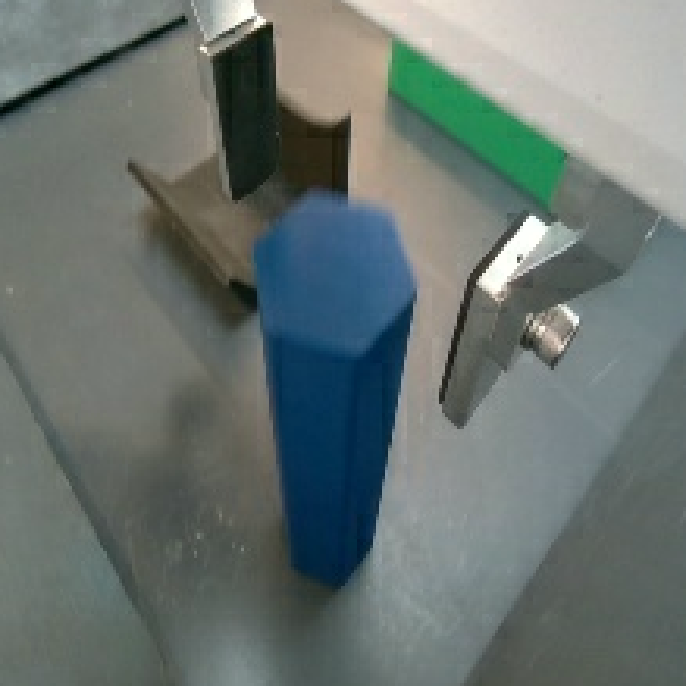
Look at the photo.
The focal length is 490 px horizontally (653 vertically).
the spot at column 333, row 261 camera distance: 5.7 inches
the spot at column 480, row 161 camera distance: 16.4 inches
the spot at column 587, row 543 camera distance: 9.6 inches
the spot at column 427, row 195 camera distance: 15.5 inches
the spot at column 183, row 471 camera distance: 10.8 inches
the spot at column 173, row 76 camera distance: 18.2 inches
